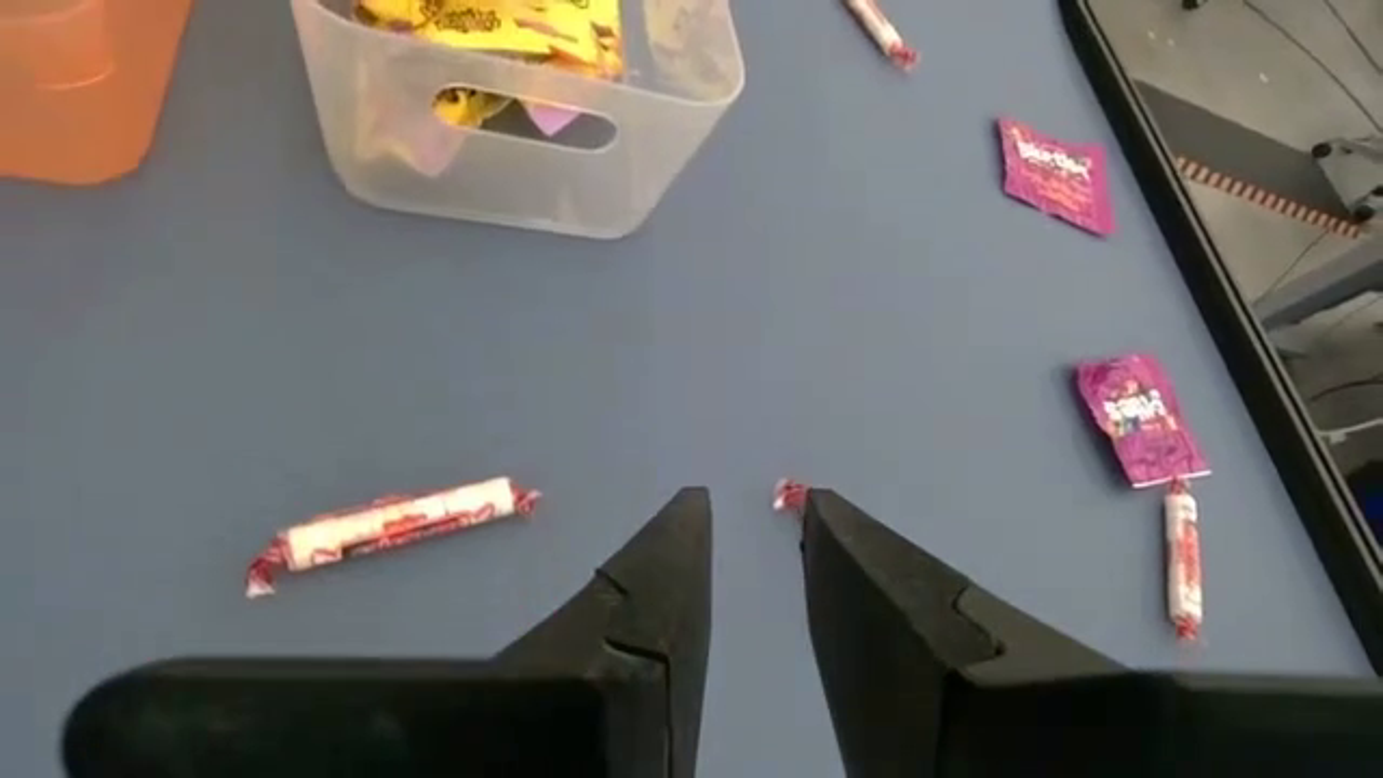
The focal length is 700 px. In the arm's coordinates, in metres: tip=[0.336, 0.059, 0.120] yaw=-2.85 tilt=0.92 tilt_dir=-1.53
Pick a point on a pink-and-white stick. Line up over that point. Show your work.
Pink-and-white stick: pixel (787, 498)
Spot straight below the gripper: (597, 648)
Error right in the picture ≈ 0.070 m
Error up in the picture ≈ 0.058 m
Picture right, in the arm's axes = (cos(yaw), sin(yaw)) = (cos(-2.85), sin(-2.85)) = (-0.958, -0.287)
Picture up, in the arm's axes = (-sin(yaw), cos(yaw)) = (0.287, -0.958)
Move = error right · picture right + error up · picture up = 0.070 · (-0.958, -0.287) + 0.058 · (0.287, -0.958) = (-0.050, -0.076) m
Goal = tip + move = (0.336, 0.059) + (-0.050, -0.076) = (0.286, -0.017) m
Distance to move = √((-0.050)² + (-0.076)²) = 0.091 m
Lined up before the move (within 0.02 m)? 0.091 ≥ 0.02, so no
